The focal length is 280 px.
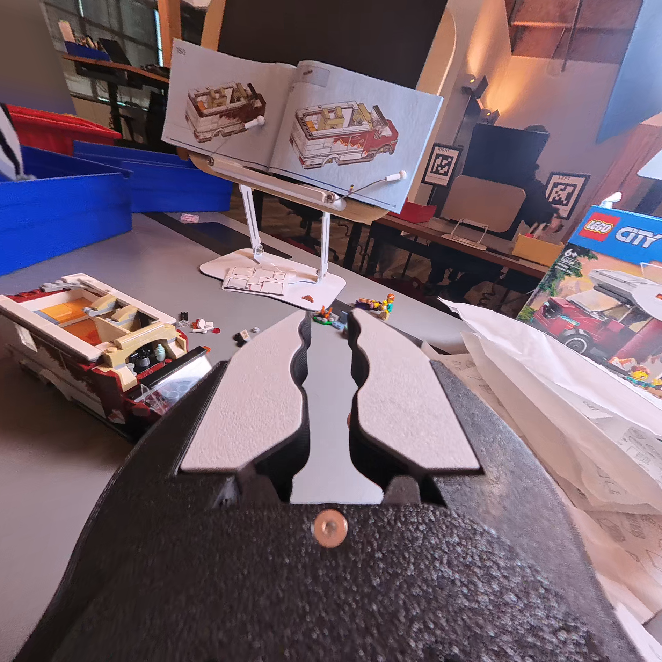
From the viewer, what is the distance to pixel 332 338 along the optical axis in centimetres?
38.1

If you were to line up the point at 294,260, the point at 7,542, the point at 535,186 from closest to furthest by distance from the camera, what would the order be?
the point at 7,542 < the point at 294,260 < the point at 535,186

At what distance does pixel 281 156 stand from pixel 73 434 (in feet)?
1.172

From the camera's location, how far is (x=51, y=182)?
35.2 centimetres

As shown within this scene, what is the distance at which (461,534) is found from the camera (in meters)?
0.049

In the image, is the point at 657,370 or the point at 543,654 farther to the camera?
the point at 657,370

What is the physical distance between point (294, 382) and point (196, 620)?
5.3 cm

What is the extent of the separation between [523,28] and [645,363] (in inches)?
254.81

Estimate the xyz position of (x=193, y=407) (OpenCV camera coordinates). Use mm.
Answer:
(-38, 21, 77)

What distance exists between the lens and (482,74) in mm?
4162

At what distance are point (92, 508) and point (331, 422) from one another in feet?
0.564

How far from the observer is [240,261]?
0.519 m

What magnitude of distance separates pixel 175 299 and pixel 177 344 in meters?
0.178

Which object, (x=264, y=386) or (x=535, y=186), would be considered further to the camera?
(x=535, y=186)

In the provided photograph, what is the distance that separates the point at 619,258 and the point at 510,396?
0.228 meters

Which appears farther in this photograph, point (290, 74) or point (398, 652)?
point (290, 74)

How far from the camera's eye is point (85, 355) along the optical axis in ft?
0.576

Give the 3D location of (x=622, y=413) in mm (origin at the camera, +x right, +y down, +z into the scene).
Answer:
(213, 61, 208)

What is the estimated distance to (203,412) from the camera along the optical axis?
76mm

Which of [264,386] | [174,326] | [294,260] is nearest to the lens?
[264,386]

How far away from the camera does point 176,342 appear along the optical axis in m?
0.226

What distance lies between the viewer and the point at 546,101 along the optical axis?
4.080 m

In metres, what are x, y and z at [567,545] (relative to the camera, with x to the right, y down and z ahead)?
(0.043, 0.039, 0.051)
